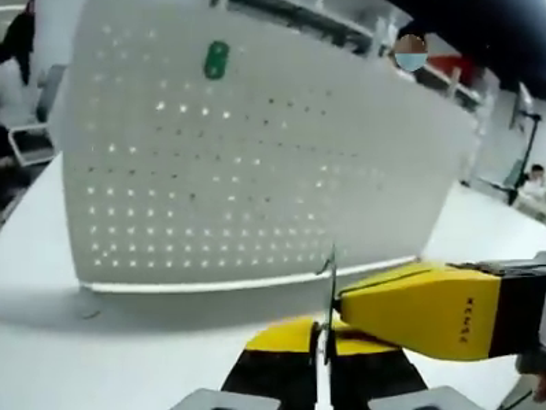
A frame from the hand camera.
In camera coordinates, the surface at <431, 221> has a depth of 60 centimeters.
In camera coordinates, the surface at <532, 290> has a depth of 6 centimeters.
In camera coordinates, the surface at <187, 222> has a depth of 37 centimeters.
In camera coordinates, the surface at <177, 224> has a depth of 36 centimeters.
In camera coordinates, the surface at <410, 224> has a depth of 57 centimeters.
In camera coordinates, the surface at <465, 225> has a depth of 95 centimeters.
